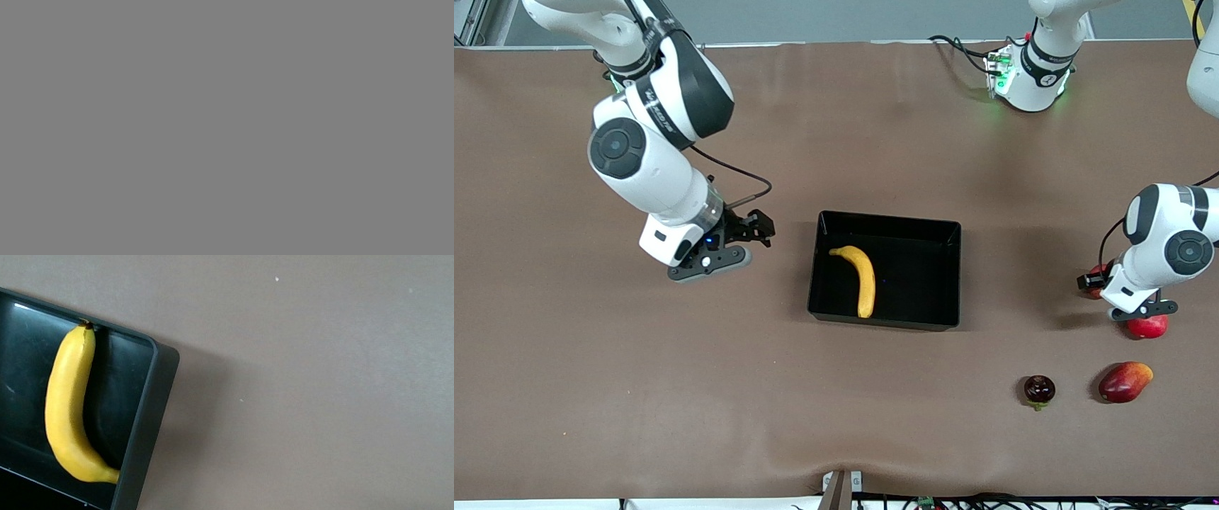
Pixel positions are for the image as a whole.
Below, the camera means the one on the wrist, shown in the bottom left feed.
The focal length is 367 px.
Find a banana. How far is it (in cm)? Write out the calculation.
Position in the image: (72, 411)
Endpoints: (62, 339), (88, 482)
Apparent size = √((88 − 62)² + (482 − 339)²) = 145 px
Real size ≈ 16.5 cm
Depth = focal length × real size / apparent size = 367 × 16.5 / 145 = 41.8 cm
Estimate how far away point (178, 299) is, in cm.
41.4
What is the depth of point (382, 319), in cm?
37.3
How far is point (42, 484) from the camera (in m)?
0.471
